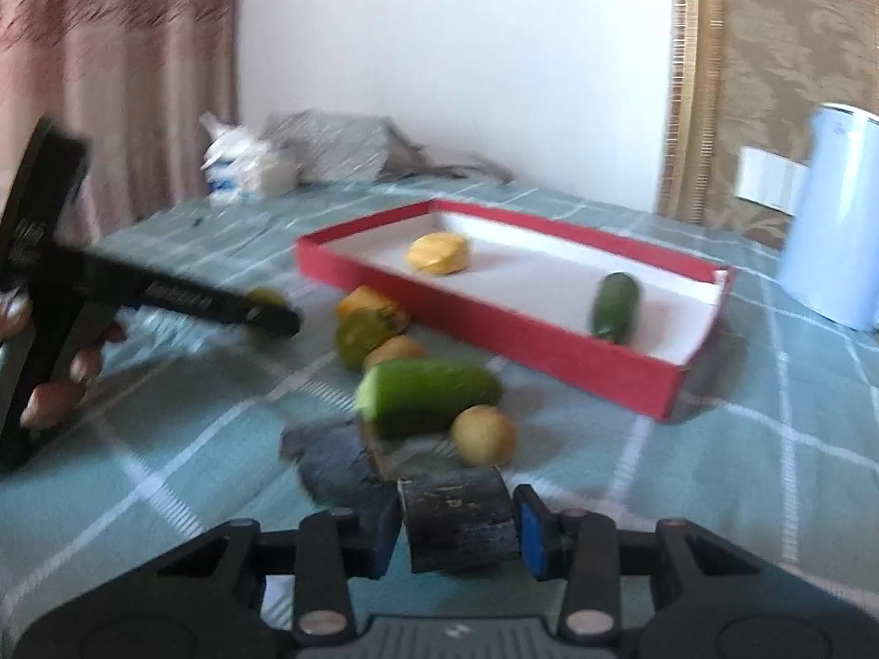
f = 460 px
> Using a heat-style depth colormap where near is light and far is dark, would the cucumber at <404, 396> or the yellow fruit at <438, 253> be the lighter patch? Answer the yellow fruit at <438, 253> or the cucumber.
the cucumber
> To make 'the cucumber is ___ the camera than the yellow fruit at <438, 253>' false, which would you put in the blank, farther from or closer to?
farther from
